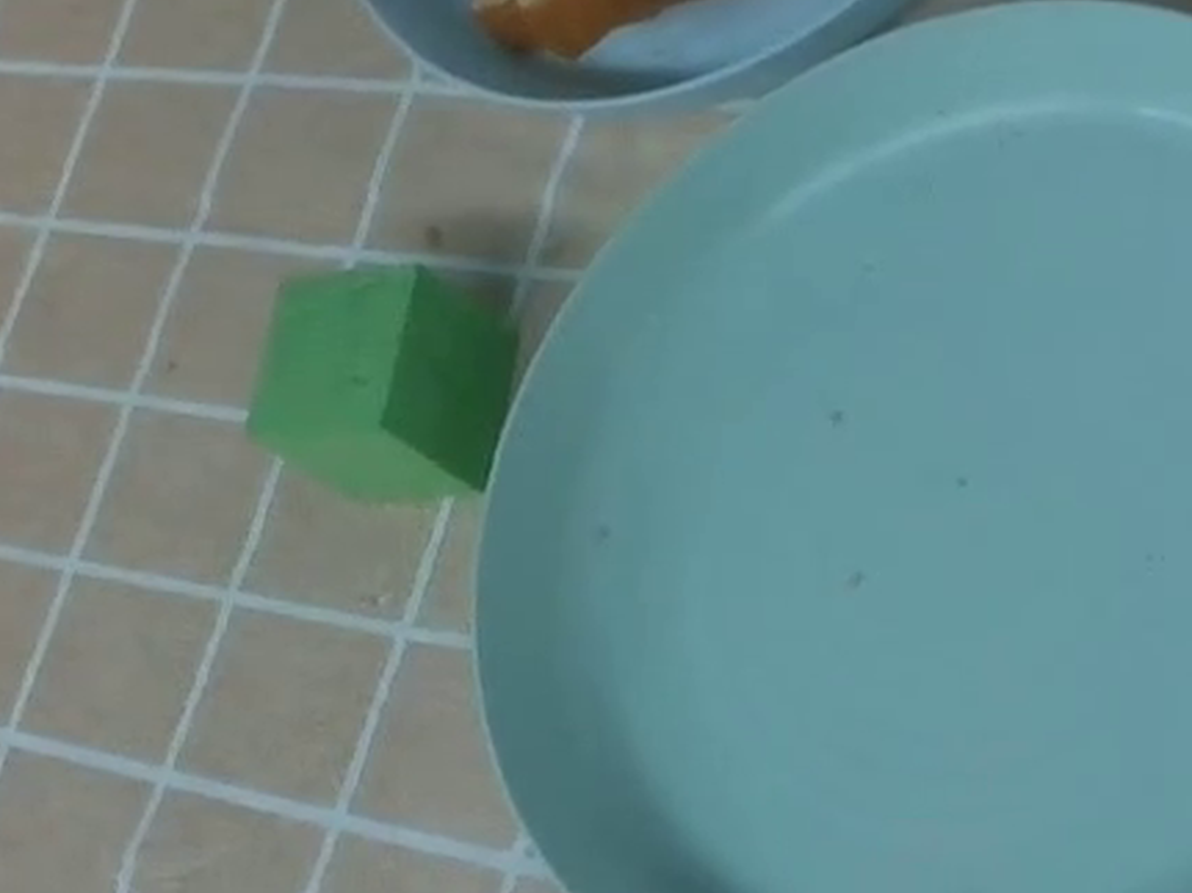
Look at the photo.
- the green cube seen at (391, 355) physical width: 5 cm
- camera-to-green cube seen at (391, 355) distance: 48 cm
